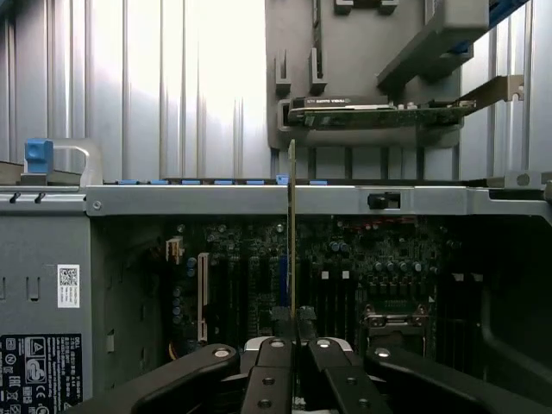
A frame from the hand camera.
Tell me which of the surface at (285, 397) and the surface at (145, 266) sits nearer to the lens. surface at (285, 397)
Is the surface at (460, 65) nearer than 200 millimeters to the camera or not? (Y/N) N.
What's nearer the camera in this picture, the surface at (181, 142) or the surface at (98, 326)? surface at (98, 326)
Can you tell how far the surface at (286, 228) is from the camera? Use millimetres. 347
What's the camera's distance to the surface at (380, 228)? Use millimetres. 349
